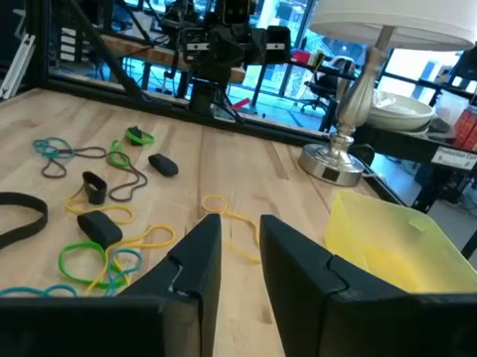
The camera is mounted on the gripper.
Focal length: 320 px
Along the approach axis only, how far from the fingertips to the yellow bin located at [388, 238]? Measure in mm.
I'd say 283 mm.
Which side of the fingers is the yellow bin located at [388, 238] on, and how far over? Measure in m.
For the yellow bin located at [388, 238]: 0.221 m to the right.
